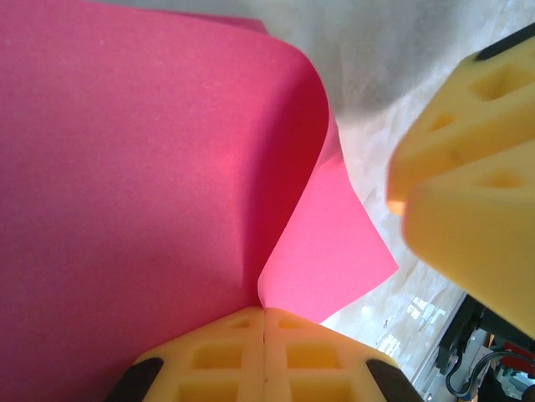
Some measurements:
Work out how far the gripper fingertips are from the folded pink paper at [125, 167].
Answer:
That's about 2.4 inches.
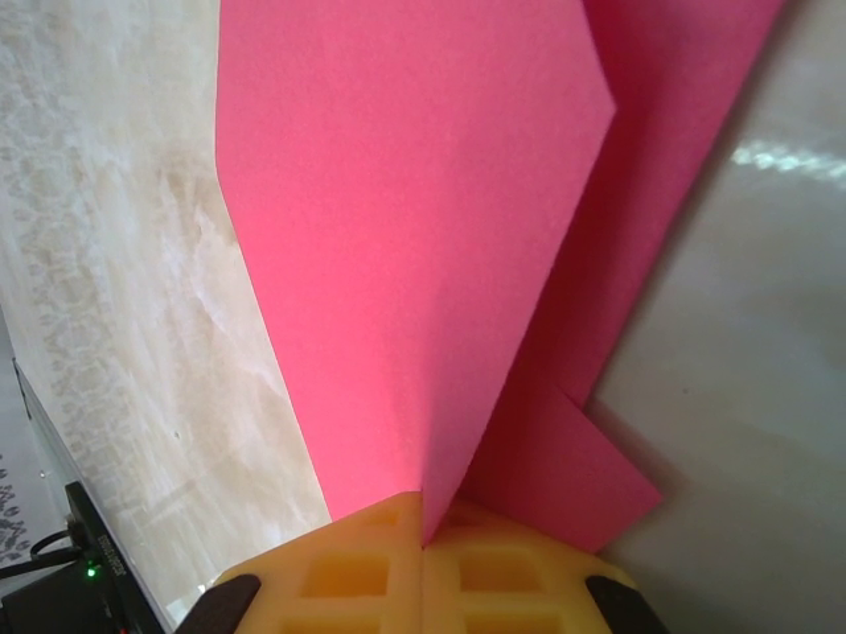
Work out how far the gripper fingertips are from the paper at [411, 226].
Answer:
That's about 2.1 inches.
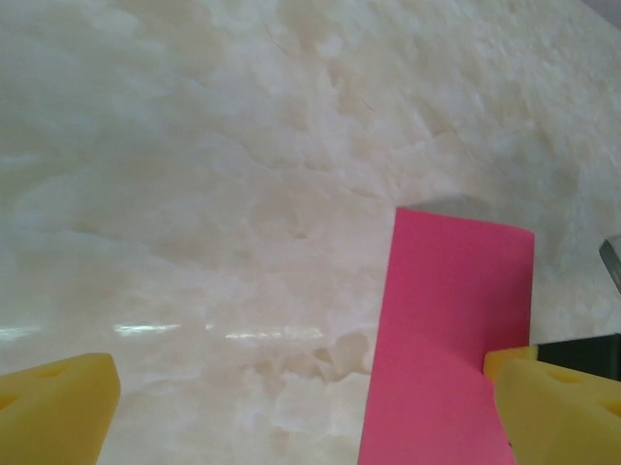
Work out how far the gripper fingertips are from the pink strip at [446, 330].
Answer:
That's about 8.2 inches.
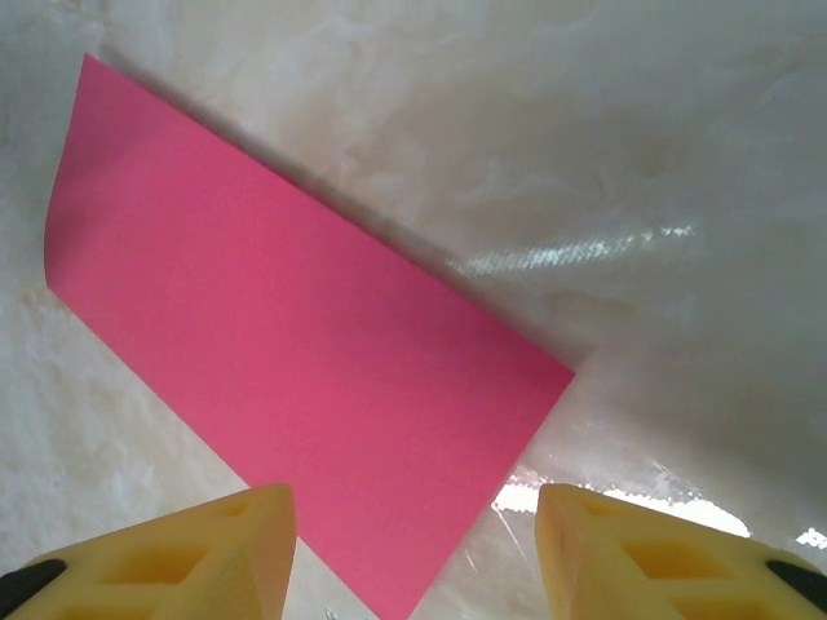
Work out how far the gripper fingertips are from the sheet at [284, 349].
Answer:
That's about 3.1 inches.
